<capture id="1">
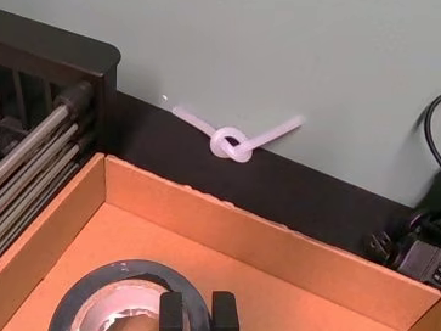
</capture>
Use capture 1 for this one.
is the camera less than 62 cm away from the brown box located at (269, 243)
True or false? true
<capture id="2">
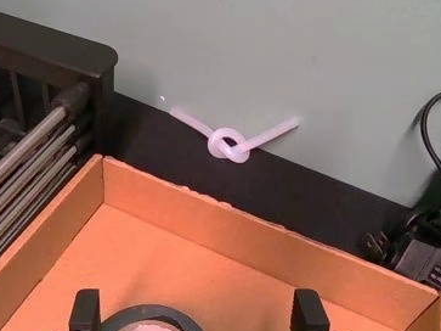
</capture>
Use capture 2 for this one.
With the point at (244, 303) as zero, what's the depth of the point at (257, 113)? 7.5 cm
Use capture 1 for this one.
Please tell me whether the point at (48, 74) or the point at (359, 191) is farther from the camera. the point at (359, 191)
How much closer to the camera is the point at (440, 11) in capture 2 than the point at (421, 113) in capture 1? 3.8 cm
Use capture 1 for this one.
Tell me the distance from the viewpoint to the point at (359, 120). 30.9 cm
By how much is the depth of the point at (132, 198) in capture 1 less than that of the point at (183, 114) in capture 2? 8.3 cm
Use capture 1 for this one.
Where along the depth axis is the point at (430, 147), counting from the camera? 28.5 cm
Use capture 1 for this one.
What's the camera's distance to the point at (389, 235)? 31.1 cm
